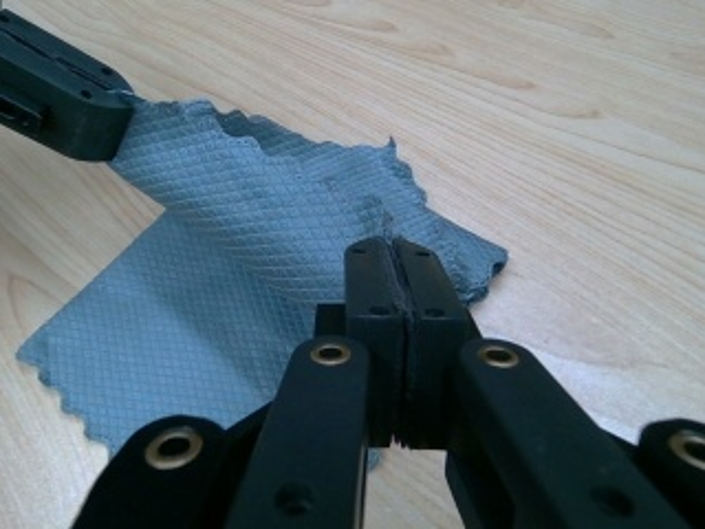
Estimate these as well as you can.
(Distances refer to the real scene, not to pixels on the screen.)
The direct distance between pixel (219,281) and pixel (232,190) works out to 76 mm.
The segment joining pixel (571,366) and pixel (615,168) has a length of 93 mm.
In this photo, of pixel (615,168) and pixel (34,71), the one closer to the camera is pixel (34,71).
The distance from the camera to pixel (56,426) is 159 mm.
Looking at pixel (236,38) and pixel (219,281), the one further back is pixel (236,38).
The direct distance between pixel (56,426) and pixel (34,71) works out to 112 mm.
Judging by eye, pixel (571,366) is 156 mm from the camera.
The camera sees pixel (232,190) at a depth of 114 mm.
